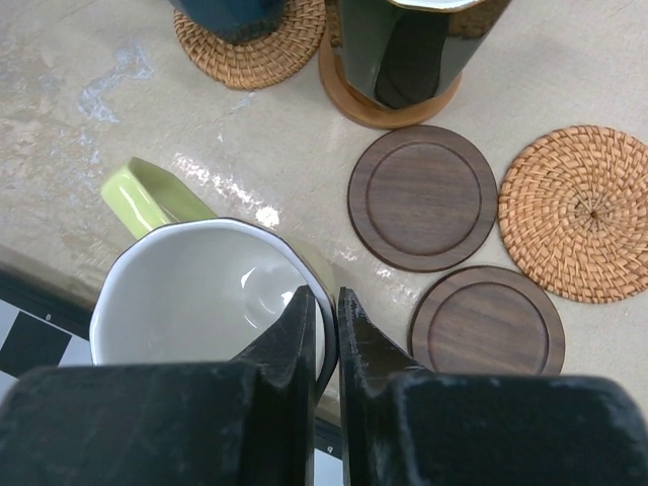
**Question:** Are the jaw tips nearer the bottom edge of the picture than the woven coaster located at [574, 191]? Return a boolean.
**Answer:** True.

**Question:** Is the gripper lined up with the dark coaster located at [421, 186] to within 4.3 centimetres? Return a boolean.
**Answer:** false

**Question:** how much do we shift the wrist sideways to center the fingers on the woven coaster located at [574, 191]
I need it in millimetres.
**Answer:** My estimate is 147 millimetres to the right.

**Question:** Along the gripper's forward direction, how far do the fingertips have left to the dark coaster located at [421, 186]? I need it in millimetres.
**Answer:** The dark coaster located at [421, 186]: 101 millimetres.

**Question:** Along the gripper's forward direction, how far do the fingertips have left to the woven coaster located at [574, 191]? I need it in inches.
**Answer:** Estimated 3.8 inches.

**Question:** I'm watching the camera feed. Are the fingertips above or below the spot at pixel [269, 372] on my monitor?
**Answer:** The fingertips appear above the spot at pixel [269, 372] in the shot.

